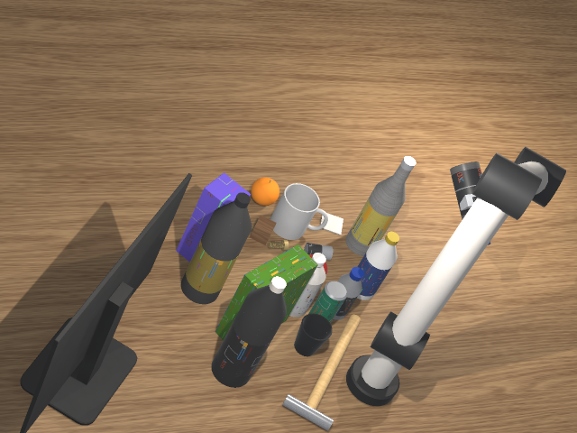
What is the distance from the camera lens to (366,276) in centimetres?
310.9

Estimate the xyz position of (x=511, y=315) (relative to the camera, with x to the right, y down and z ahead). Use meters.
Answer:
(0.539, 0.238, 3.298)

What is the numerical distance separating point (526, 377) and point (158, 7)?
135.0cm

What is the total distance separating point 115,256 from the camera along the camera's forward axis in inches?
117.99

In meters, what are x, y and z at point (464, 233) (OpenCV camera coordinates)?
(0.335, 0.032, 2.593)

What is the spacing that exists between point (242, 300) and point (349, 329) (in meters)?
0.32

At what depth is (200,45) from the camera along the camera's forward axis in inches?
139.71

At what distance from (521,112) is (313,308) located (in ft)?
3.69

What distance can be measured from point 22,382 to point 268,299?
1.676ft

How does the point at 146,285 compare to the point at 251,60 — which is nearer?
the point at 146,285

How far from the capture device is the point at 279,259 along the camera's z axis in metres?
2.87

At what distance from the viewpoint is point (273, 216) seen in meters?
3.20

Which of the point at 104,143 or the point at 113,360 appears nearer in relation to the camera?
the point at 113,360

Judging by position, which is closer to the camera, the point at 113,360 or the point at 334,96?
the point at 113,360

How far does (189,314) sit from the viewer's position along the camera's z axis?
9.722 feet

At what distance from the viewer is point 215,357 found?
2878mm

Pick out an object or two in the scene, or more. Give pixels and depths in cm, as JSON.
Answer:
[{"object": "bottle", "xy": [380, 209], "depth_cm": 314.0}, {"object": "mug", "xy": [297, 212], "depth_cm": 313.9}]

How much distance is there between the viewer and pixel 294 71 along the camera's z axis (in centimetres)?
360.9
